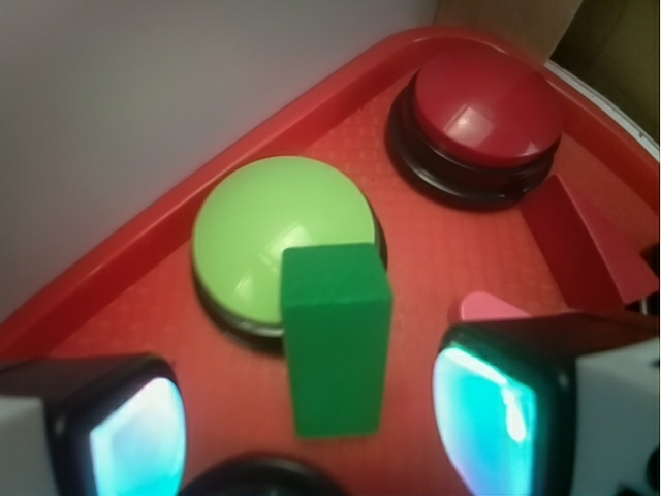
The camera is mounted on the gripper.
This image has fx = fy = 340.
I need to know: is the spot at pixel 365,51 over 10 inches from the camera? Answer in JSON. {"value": false}
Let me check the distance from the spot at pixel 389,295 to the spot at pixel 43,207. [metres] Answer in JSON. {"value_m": 0.135}
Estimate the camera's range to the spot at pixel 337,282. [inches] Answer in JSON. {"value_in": 3.7}
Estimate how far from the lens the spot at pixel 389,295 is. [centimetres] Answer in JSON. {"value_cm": 8.9}
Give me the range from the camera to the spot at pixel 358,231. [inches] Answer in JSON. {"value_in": 5.1}
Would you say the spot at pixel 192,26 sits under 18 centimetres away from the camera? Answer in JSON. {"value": true}
